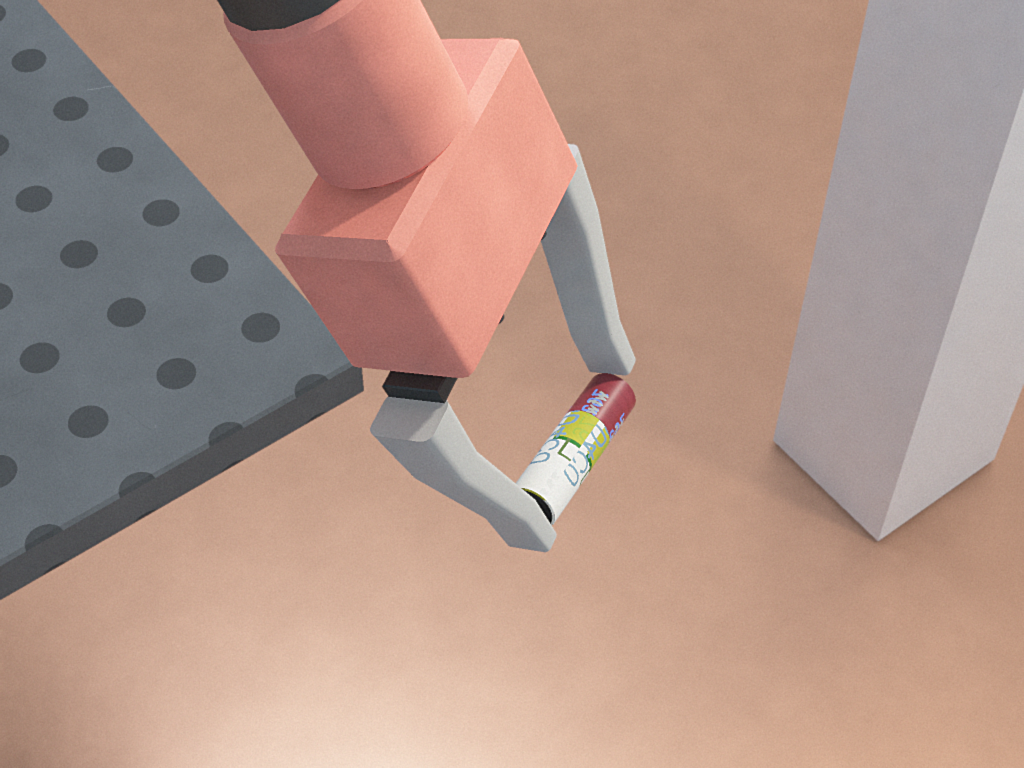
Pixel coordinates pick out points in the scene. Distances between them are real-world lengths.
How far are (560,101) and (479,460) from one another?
187.9 cm

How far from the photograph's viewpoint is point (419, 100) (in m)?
0.481

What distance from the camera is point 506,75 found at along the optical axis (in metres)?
0.519

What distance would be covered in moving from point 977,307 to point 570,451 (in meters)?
1.159

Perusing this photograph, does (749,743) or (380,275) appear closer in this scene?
(380,275)

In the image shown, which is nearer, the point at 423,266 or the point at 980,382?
the point at 423,266

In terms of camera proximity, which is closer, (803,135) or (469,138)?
(469,138)

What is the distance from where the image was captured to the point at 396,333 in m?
0.513

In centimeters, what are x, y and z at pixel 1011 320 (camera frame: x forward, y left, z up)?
(176.4, -49.4, 6.3)

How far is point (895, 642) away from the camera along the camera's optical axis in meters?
1.888

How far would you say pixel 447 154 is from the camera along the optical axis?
500 mm

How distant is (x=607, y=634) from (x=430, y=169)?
1436mm

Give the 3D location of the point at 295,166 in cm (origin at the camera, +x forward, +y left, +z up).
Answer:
(230.4, 27.9, 28.1)

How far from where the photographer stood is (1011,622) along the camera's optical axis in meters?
1.904

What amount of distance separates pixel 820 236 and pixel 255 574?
0.700 m

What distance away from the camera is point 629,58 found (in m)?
2.436

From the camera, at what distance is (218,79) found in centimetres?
240.1
